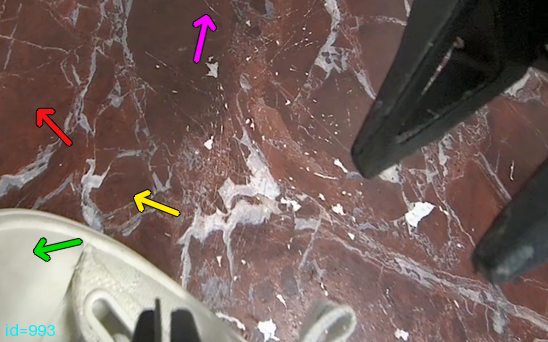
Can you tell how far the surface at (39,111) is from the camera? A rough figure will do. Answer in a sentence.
The camera sees the surface at (39,111) at a depth of 21 cm.
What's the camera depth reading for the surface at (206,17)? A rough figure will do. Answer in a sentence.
The camera's distance to the surface at (206,17) comes out to 29 cm.
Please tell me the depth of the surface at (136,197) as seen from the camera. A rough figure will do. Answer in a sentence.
Judging by eye, the surface at (136,197) is 22 cm from the camera.
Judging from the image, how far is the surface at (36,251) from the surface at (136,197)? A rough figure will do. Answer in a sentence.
Measured in 3D, the distance from the surface at (36,251) to the surface at (136,197) is 8 cm.
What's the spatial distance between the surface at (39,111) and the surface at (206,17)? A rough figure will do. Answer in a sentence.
Taking depth into account, the surface at (39,111) and the surface at (206,17) are 13 cm apart.
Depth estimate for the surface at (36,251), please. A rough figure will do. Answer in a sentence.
In this image, the depth of the surface at (36,251) is roughly 15 cm.
